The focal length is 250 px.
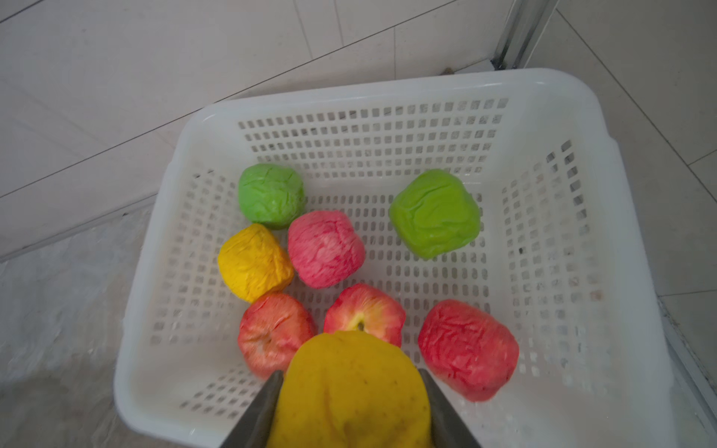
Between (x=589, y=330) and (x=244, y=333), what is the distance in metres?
0.26

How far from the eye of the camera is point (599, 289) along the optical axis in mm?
163

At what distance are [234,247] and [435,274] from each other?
8.12 inches

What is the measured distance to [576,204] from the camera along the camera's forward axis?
18.4 centimetres

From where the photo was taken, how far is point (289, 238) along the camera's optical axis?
0.806 feet

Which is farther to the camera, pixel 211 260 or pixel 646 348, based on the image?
pixel 211 260

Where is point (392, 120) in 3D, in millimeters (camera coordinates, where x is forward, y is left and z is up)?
(237, -40, 97)

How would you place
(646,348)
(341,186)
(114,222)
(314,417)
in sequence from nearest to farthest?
(314,417) → (646,348) → (341,186) → (114,222)

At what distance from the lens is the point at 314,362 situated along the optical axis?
3.07 inches

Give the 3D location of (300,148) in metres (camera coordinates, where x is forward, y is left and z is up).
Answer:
(0.280, 0.056, 0.086)

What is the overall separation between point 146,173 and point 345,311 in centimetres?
34.1

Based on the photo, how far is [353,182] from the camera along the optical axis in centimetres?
31.3

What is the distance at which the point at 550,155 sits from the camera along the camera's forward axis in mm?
209

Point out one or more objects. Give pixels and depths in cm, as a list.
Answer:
- white basket [389,87]: 22.1 cm
- yellow apple [349,411]: 6.6 cm

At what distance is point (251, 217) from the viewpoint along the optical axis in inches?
10.53

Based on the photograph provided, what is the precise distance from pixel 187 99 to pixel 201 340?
0.25 meters

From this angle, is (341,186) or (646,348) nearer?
(646,348)

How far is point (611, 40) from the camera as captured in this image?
0.761ft
